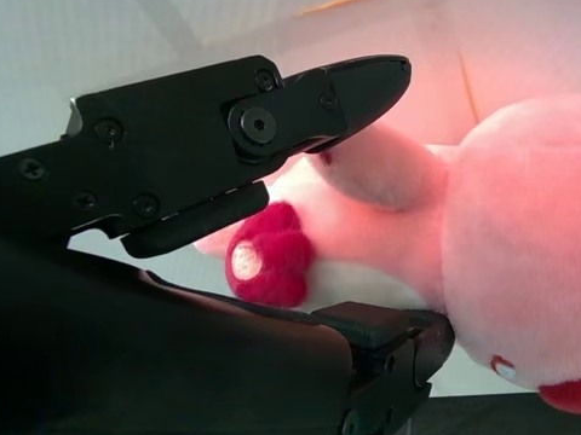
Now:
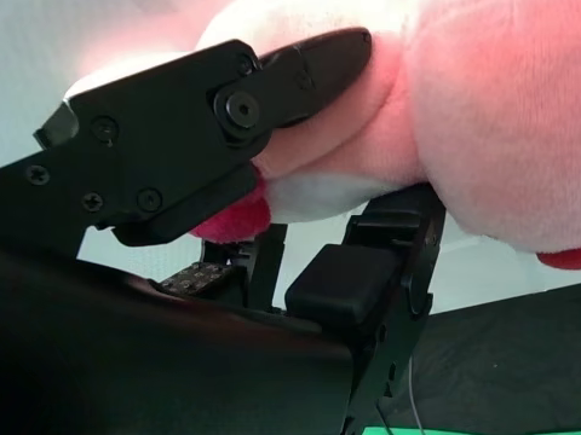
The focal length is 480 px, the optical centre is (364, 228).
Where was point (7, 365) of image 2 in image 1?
on the gripper
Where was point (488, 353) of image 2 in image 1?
out of view
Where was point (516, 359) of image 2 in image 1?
out of view
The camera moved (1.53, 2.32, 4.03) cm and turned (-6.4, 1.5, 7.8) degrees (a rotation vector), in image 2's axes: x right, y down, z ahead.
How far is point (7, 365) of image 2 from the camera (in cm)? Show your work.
Same point in image 1: it moves with the camera, so can't triangulate
Estimated depth ≈ 4.9 cm
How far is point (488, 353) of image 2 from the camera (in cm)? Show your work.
Same point in image 1: out of view, so can't triangulate
Estimated depth ≈ 83.0 cm
